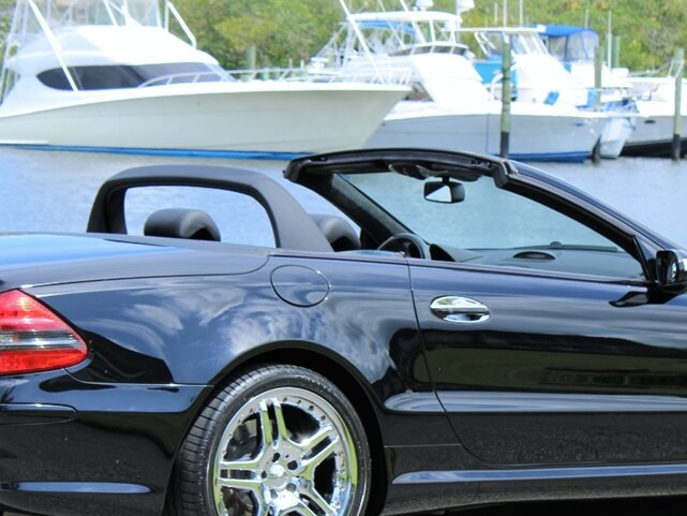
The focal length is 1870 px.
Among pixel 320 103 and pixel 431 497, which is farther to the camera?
pixel 320 103

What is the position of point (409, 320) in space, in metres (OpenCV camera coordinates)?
(0.22, 0.21, 6.19)

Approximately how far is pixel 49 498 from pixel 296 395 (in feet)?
2.79

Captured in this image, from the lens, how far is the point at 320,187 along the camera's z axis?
7.09 meters

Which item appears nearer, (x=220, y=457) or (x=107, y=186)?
(x=220, y=457)

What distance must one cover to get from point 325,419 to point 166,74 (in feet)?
173

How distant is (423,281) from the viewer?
20.7 feet

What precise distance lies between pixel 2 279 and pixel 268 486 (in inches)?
41.2

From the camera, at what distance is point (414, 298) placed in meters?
6.24

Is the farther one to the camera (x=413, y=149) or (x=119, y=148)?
(x=119, y=148)

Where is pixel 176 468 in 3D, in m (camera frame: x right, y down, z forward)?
(-0.51, 0.64, 5.67)

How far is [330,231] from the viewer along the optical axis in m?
6.70

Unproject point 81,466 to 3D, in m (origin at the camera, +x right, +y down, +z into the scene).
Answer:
(-0.78, 0.62, 5.56)

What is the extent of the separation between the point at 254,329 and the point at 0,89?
2471 inches

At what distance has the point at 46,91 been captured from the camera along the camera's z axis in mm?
60135

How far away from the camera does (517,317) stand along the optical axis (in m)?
6.42

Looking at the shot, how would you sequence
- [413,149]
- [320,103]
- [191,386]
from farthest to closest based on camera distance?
[320,103], [413,149], [191,386]

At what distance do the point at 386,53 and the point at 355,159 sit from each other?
6112cm

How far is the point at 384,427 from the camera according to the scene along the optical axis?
6.10 m

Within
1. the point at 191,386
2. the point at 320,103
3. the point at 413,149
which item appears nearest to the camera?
the point at 191,386

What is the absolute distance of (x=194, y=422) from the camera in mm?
5698

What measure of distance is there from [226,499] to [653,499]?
8.85ft

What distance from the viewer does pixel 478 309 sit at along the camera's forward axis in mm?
6342
